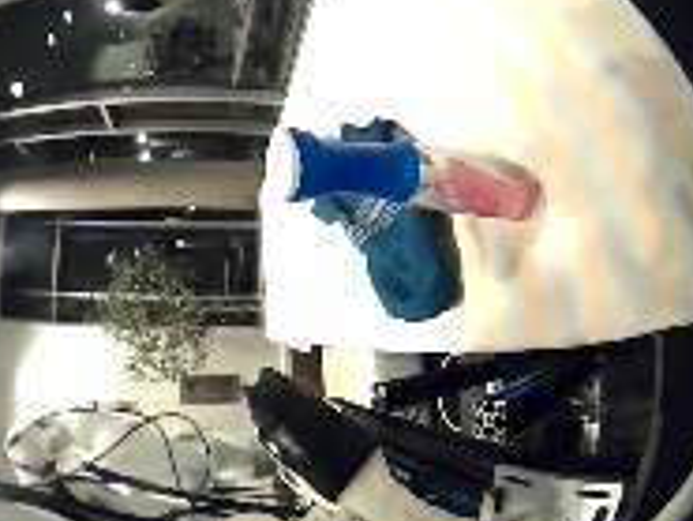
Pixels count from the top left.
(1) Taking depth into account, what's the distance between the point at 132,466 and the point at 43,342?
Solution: approximately 119.1 inches
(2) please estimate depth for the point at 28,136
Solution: approximately 60.2 inches
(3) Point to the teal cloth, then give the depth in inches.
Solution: 410,260, 14.8 inches
